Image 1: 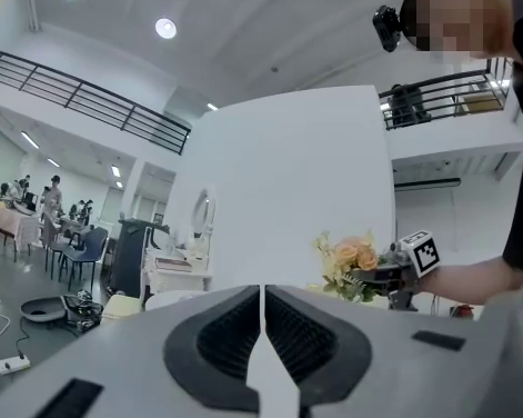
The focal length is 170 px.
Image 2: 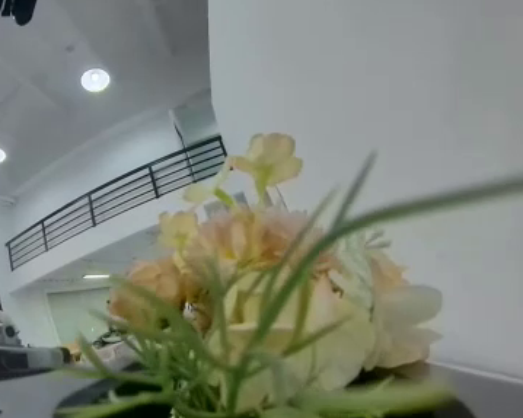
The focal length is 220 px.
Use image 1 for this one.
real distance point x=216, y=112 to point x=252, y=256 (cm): 272
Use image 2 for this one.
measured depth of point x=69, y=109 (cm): 386
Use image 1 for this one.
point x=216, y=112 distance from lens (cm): 271
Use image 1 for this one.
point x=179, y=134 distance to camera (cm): 387
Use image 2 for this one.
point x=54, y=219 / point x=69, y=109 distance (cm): 254
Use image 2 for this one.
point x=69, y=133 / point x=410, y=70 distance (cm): 631
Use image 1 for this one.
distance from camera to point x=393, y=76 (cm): 309
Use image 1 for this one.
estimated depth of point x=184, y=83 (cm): 380
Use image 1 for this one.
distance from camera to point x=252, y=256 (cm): 110
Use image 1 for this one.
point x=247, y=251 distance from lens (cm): 115
